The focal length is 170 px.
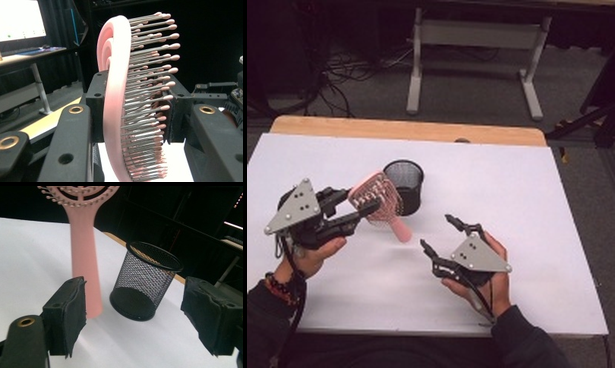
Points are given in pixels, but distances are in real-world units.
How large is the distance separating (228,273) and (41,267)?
156.7 cm

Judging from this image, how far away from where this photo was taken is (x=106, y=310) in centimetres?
25.4

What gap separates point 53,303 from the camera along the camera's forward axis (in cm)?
6.7

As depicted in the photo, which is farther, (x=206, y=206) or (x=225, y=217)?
(x=206, y=206)

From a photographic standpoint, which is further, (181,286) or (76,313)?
(181,286)

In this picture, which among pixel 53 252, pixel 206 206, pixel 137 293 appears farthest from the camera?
pixel 206 206

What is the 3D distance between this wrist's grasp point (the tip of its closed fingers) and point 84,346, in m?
0.12

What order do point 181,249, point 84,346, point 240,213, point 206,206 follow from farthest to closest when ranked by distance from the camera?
point 181,249
point 206,206
point 240,213
point 84,346

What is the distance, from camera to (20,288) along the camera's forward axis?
0.764ft

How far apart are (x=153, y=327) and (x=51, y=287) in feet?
0.56

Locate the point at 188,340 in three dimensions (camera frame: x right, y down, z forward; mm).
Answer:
(105, 99, 256)

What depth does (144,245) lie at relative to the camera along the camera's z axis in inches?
10.72

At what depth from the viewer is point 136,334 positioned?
232 millimetres

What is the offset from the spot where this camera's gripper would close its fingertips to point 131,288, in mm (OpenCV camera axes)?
(5, 9, 124)

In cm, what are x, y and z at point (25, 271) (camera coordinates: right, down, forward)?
(-15.7, -0.9, 26.8)

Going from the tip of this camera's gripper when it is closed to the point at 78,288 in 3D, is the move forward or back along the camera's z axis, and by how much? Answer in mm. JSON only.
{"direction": "back", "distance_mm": 29}

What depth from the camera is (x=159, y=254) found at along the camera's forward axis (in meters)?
0.27

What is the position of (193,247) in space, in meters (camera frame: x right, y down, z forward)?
(0.731, -0.302, 1.663)

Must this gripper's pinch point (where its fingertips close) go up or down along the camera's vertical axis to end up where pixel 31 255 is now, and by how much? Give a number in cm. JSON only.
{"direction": "up", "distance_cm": 4.8}

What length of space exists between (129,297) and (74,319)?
0.17 m

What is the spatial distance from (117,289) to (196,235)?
38.06 inches

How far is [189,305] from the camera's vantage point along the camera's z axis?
9.1 centimetres

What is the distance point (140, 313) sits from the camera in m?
0.25

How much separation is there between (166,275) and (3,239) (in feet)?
1.07

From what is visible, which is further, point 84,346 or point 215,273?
point 215,273

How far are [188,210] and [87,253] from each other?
172.4 cm

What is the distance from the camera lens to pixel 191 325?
29.2cm
